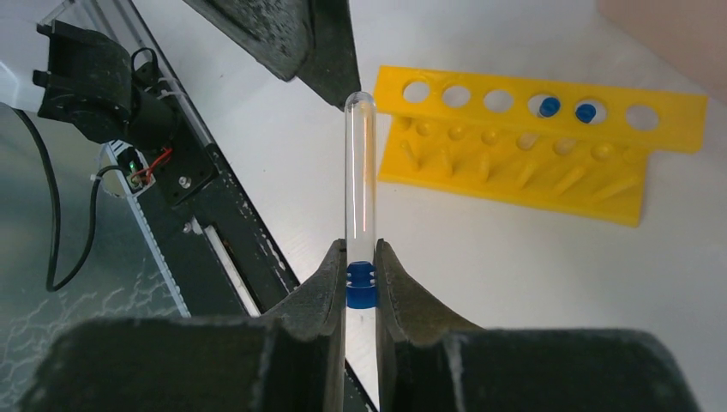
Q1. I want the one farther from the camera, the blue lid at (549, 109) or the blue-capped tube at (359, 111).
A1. The blue lid

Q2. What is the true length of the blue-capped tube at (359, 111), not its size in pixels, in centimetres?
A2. About 8.1 cm

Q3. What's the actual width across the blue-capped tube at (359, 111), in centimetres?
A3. About 1.1 cm

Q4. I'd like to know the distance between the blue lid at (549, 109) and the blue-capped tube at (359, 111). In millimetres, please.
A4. About 184 mm

